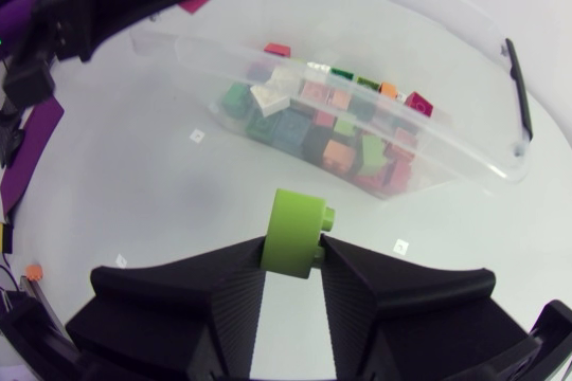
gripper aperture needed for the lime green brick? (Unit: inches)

About 0.7 inches.

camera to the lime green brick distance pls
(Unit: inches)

About 3.2 inches.

